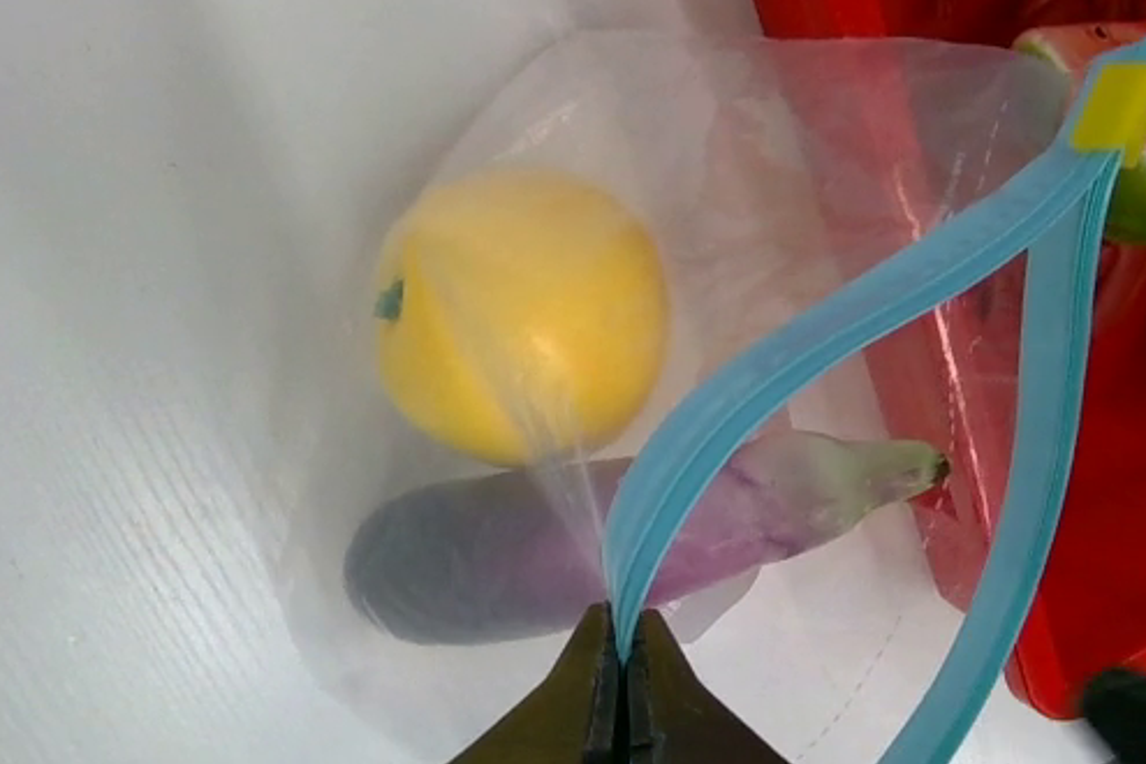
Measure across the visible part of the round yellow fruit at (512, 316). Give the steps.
Physical size ≈ 7.6 cm
Endpoints: (378, 316), (667, 316)
Size in the image = 667 − 378 = 289 px
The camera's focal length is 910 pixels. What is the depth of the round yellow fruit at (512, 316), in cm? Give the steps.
Distance = focal length × physical size / size in the image = 910 × 7.6 / 289 = 23.9 cm
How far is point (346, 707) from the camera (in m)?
0.307
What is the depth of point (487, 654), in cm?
31.7
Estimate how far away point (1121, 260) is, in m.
0.318
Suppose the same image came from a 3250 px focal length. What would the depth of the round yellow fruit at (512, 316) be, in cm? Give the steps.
Distance = focal length × physical size / size in the image = 3250 × 7.6 / 289 = 85.5 cm
